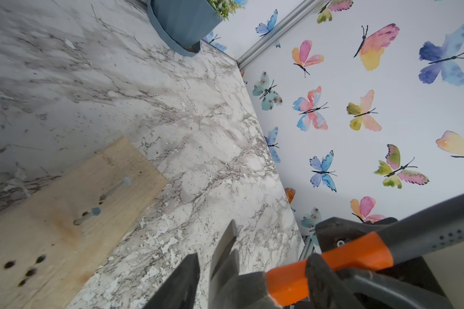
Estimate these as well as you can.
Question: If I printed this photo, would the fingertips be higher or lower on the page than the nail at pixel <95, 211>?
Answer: lower

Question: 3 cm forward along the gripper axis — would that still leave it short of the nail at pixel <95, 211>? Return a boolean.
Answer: true

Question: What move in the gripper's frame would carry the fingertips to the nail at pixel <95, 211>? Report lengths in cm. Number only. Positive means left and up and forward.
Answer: 15.8, -3.7, 7.7

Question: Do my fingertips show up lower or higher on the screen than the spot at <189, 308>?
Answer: higher

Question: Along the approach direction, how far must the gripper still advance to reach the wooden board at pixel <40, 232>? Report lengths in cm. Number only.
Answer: 4.6

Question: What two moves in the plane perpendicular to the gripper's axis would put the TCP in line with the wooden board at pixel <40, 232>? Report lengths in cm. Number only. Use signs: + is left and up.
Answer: 17.6, -3.0

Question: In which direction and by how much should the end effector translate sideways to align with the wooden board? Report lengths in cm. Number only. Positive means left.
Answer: 17.6

